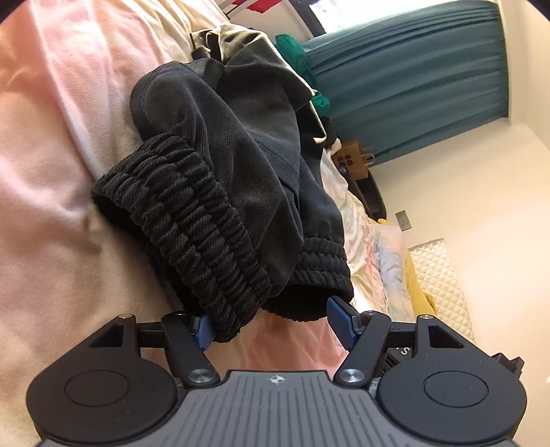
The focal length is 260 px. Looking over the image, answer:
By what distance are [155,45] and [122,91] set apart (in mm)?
97

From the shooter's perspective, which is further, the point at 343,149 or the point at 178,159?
the point at 343,149

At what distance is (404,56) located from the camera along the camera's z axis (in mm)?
1286

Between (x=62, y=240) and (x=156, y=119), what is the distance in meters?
0.084

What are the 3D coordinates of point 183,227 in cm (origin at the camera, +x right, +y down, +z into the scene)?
(-4.0, -0.5, 10.5)

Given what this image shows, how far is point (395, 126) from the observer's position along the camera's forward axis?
183.0 cm

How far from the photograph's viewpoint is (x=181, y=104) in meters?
0.123

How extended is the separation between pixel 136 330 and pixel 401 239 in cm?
148.7

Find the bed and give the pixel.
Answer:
(52, 155)

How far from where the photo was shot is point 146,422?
4.0 cm

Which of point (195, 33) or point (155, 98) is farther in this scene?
point (195, 33)

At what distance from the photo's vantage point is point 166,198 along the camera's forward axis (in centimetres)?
10.2

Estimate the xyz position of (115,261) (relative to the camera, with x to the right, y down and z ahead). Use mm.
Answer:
(-86, 12, 118)

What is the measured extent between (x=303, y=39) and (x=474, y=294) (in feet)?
6.629

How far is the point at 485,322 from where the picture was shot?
3.897ft

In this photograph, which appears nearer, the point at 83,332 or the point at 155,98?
the point at 83,332

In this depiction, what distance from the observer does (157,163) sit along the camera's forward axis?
0.101 meters

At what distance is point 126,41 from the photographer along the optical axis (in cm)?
14.6
